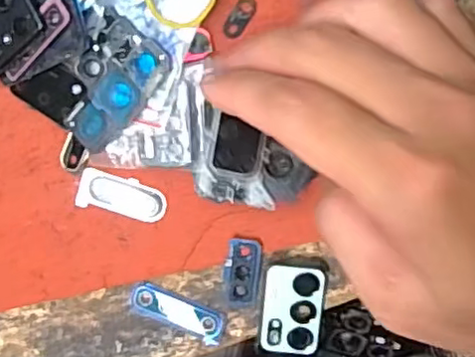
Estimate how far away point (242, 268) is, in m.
0.255
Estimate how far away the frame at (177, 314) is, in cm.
26.4
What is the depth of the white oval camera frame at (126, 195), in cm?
26.4
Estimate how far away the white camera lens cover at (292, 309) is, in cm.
25.5
